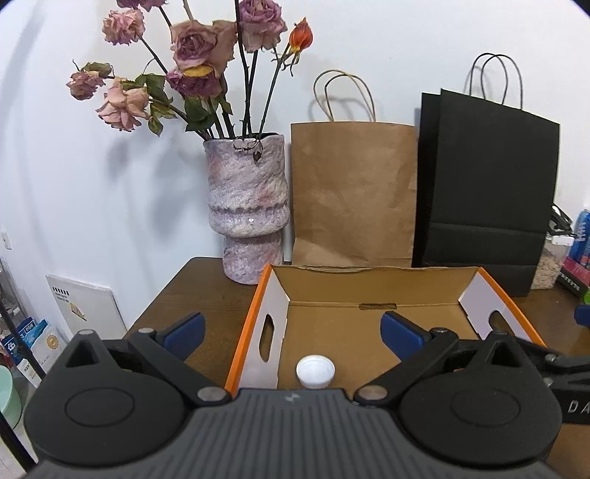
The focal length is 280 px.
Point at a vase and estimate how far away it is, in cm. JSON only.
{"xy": [249, 192], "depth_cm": 37.4}
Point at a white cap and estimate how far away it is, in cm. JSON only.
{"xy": [314, 370], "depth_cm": 26.7}
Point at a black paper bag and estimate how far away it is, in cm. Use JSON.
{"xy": [486, 157], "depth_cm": 31.5}
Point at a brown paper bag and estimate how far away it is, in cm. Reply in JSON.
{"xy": [353, 170], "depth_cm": 40.2}
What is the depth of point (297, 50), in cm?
20.4
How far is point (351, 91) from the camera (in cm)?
40.2
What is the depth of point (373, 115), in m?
0.404
